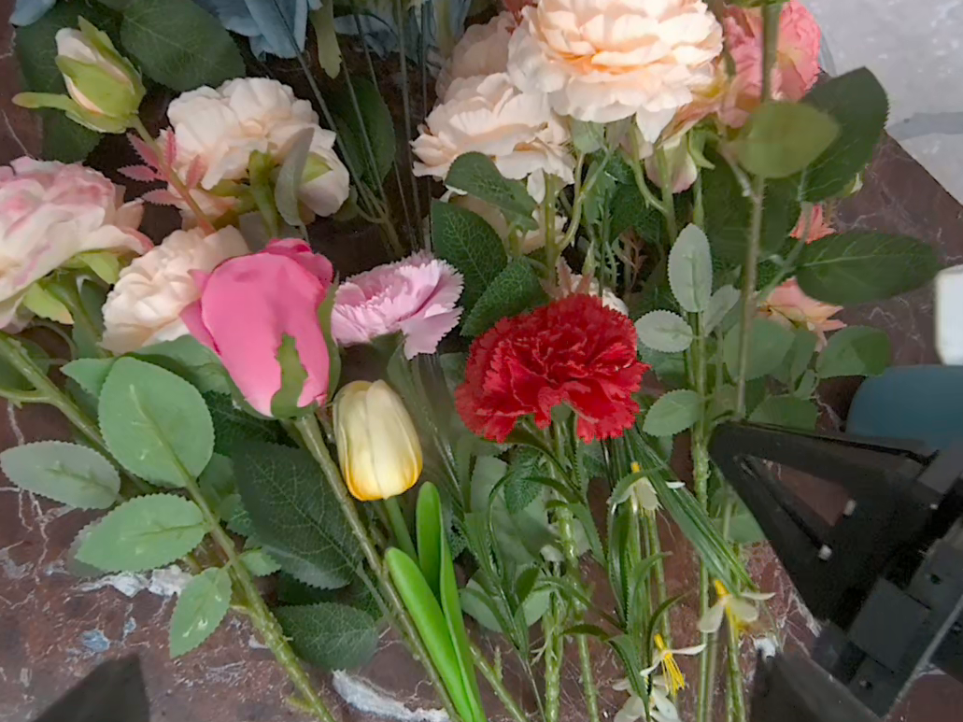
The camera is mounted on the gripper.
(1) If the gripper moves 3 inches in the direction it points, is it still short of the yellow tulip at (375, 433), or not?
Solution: Yes
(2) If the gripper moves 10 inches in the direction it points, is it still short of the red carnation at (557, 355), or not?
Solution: No
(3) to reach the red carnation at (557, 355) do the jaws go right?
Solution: Yes
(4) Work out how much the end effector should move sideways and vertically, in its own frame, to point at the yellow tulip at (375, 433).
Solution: Left by 1.1 inches, down by 2.1 inches
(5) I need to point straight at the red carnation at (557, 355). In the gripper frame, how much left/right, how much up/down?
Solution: Right by 1.5 inches, down by 0.8 inches
